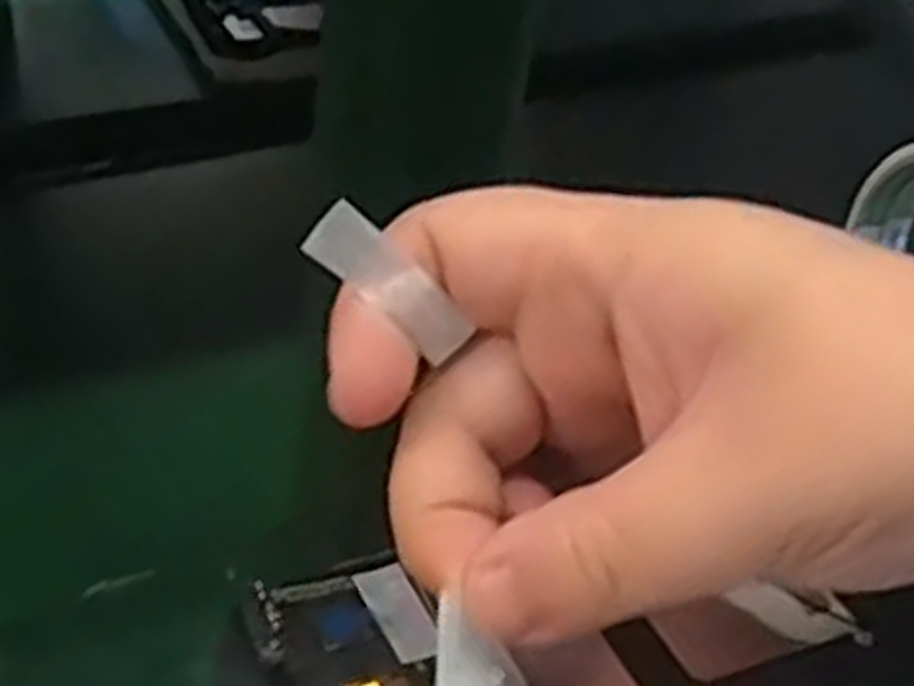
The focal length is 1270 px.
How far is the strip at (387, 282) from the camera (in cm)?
20.8
